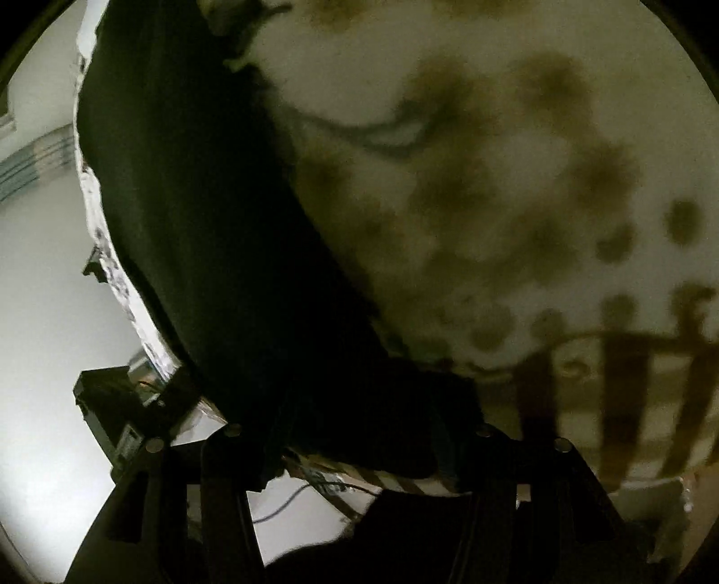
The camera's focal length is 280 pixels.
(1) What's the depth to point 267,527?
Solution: 1809 millimeters
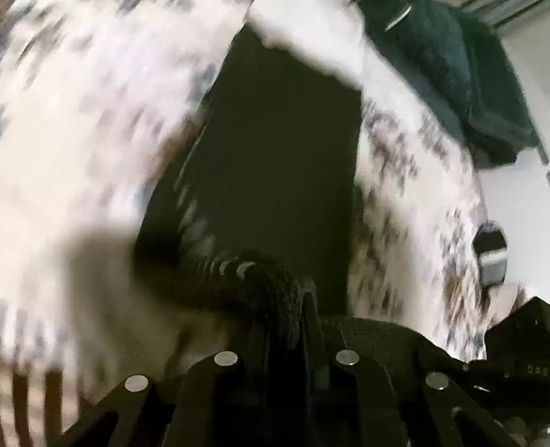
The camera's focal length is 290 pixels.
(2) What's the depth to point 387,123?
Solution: 590 millimeters
